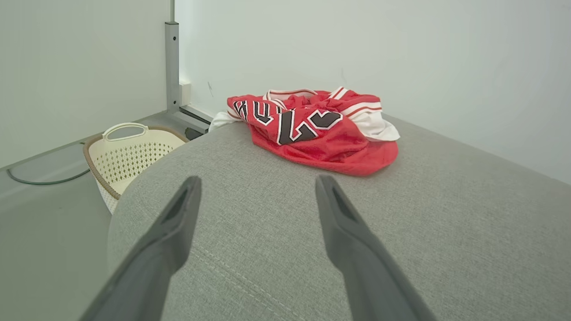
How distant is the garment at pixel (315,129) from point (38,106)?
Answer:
0.714 m
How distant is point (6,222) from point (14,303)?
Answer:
0.239 m
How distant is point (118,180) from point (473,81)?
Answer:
0.918 m
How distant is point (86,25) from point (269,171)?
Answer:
0.692 m
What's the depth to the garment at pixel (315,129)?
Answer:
0.368 m
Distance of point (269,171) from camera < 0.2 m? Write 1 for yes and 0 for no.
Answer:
0
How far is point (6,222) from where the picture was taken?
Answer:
0.565 m
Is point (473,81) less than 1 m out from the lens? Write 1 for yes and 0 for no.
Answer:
1
